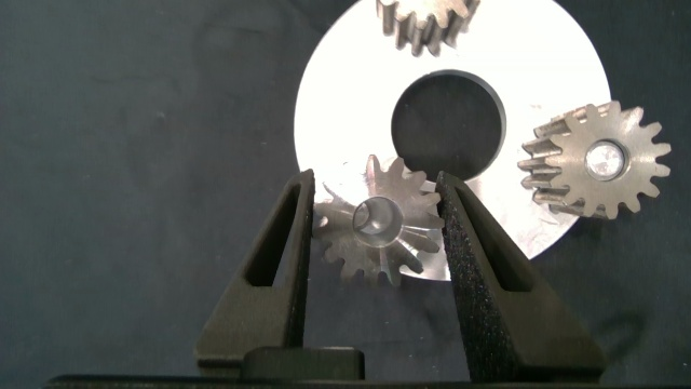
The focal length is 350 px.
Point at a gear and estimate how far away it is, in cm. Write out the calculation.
Location: (594, 151)
Edges: (579, 109), (612, 218)
Apparent span = √((612 − 579)² + (218 − 109)²) = 114 px
Actual span ≈ 4.2 cm
Distance = focal length × actual span ÷ apparent span = 350 × 4.2 ÷ 114 = 12.9 cm
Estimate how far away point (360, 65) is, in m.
0.157
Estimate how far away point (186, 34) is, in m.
0.172
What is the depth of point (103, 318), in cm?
18.4
